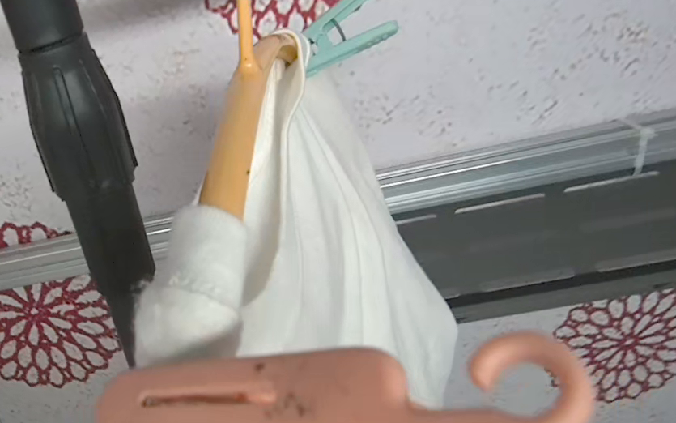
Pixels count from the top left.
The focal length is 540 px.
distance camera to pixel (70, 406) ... 57cm
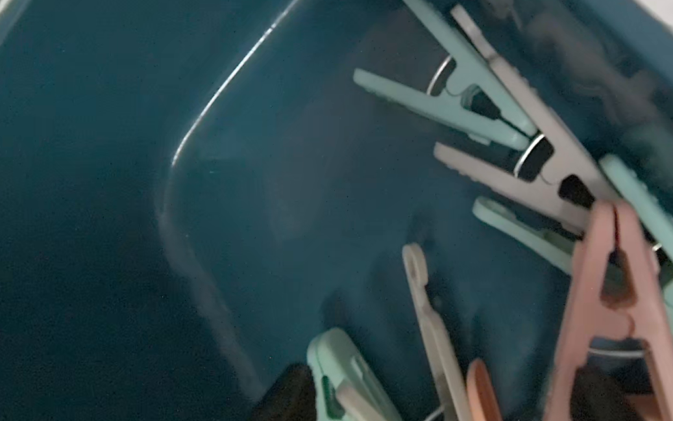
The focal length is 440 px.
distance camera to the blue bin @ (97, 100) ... 16cm
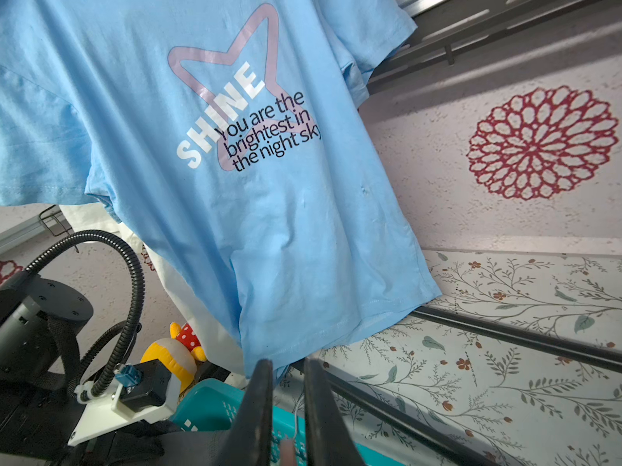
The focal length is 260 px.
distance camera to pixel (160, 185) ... 30cm
